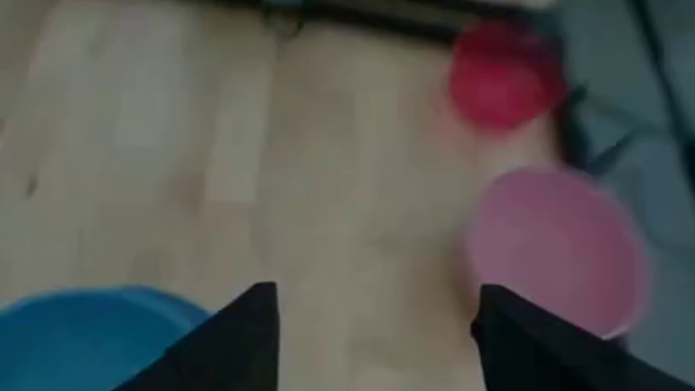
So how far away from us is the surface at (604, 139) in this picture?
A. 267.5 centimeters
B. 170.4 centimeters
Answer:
B
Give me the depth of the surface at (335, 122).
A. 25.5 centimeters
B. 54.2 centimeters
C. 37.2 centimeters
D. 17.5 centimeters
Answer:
B
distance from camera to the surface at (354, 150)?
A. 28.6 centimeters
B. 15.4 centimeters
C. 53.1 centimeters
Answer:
C
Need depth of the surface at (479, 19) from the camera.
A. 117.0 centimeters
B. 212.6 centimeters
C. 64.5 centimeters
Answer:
C
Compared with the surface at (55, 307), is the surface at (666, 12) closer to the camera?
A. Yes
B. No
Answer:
B
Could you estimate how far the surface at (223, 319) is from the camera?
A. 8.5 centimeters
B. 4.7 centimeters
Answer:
A
